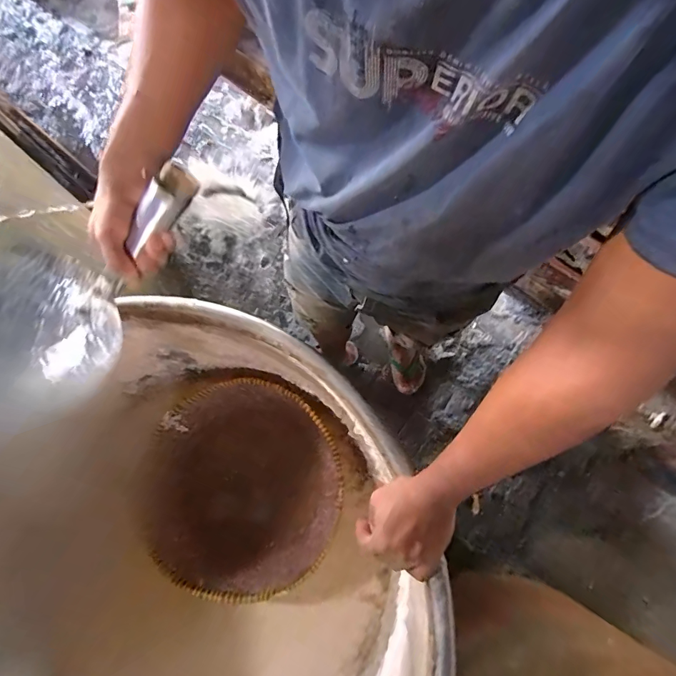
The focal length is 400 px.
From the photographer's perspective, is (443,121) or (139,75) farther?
(139,75)

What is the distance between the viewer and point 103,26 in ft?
5.878

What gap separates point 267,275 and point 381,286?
1000 mm

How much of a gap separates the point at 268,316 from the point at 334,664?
38.04 inches

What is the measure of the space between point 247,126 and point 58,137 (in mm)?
739

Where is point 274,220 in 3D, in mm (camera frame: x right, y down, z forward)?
(-236, -435, 1493)

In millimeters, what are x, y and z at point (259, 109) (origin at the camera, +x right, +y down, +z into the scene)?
(-307, -896, 1585)

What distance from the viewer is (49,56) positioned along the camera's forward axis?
173.3 centimetres

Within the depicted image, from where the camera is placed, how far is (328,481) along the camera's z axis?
0.862 meters

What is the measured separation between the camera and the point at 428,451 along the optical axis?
127.0 centimetres

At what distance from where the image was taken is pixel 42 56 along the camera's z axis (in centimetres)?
173.3

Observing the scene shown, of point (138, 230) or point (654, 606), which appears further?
point (654, 606)

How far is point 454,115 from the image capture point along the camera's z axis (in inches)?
8.47

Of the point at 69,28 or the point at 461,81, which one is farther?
the point at 69,28

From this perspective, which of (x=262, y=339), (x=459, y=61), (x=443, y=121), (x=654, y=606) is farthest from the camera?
(x=654, y=606)

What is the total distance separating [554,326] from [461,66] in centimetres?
21.3

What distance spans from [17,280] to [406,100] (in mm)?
507

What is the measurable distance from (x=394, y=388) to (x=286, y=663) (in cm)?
77.4

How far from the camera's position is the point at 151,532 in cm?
84.4

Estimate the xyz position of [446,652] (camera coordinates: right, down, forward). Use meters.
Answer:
(0.121, 0.350, 0.449)

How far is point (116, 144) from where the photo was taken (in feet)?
1.427

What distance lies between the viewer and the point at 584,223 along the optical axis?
25.7cm

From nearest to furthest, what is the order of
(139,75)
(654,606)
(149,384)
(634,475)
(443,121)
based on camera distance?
(443,121) < (139,75) < (149,384) < (654,606) < (634,475)
